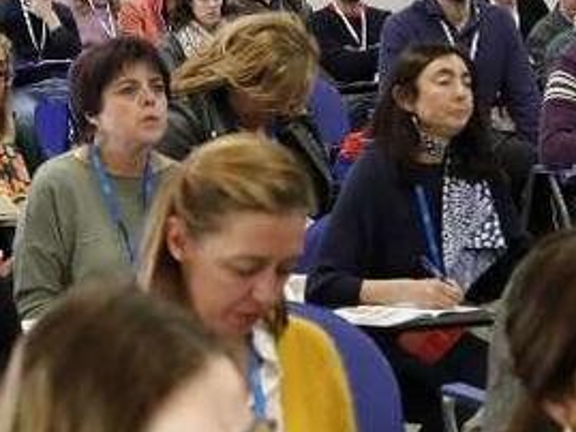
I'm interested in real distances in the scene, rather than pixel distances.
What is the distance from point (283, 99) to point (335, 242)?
2.52 feet

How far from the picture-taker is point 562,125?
7656 mm

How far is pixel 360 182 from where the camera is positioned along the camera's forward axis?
5448 millimetres

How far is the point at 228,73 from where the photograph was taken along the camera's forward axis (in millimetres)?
6040

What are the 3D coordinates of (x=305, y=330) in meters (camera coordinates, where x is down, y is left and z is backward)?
(0.17, -0.03, -3.55)

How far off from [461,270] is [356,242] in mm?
266

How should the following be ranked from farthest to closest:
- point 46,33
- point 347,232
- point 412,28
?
point 46,33
point 412,28
point 347,232

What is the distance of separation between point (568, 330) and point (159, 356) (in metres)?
0.82

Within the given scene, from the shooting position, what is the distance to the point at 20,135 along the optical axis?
8985 millimetres

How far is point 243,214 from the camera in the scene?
11.2ft

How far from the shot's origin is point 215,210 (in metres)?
3.42

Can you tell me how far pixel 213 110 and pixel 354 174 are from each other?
750mm

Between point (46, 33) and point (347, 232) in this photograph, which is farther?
point (46, 33)

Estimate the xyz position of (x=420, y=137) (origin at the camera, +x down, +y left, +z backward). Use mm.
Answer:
(-183, -311, -5514)

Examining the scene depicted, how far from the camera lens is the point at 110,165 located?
521 centimetres

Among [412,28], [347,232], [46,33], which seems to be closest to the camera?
[347,232]

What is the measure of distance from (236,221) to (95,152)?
72.3 inches

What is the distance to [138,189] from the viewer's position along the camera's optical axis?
204 inches

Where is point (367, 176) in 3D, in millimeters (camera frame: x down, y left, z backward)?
(-91, -183, -5446)

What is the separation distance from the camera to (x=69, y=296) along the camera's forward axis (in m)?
1.96

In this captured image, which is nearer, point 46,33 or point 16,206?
point 16,206

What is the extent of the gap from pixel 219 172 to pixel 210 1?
7447 mm
